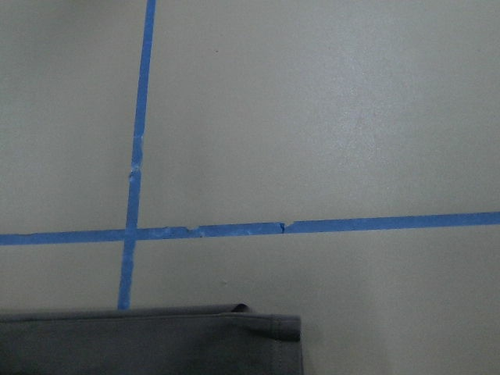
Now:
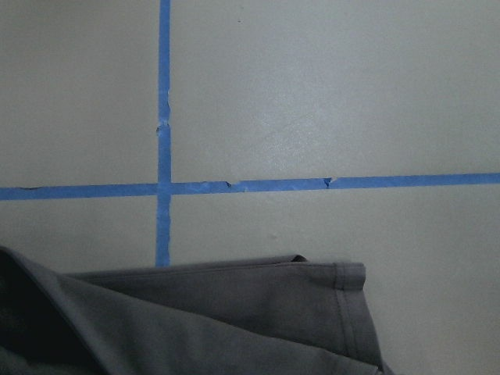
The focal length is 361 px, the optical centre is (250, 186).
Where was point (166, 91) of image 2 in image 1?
[140, 136]
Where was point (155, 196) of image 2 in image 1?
[122, 242]
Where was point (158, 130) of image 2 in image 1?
[130, 175]
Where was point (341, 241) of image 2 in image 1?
[288, 288]
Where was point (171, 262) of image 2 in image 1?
[131, 306]
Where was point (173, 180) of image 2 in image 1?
[138, 226]
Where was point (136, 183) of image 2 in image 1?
[107, 230]
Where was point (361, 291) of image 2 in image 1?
[298, 342]
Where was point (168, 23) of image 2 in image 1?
[148, 62]
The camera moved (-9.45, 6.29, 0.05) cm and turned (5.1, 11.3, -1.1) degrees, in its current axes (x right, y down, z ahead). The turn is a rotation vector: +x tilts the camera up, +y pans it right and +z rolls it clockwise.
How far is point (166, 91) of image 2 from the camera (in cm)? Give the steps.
In image 1: (140, 136)
Lens distortion: small
Without the rotation = (140, 136) rotated by (-5.1, -11.3, 1.1) degrees = (58, 163)
Shift in x = 58 - 166 = -108 px
Pixels from centre = 58 - 250 = -192 px
Depth = (focal length * move right - pixels from centre * move ahead) / shift = (361 * (-9.45) - (-192) * 0.05) / (-108) = (-3411.45 - (-9.6)) / (-108) = -3401.85 / (-108) = 31.5 cm
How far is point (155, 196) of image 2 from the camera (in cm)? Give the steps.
In image 1: (122, 242)
Lens distortion: small
Without the rotation = (122, 242) rotated by (-5.1, -11.3, 1.1) degrees = (30, 279)
Shift in x = 30 - 155 = -125 px
Pixels from centre = 30 - 250 = -220 px
Depth = (focal length * move right - pixels from centre * move ahead) / shift = (361 * (-9.45) - (-220) * 0.05) / (-125) = (-3411.45 - (-11)) / (-125) = -3400.45 / (-125) = 27.2 cm
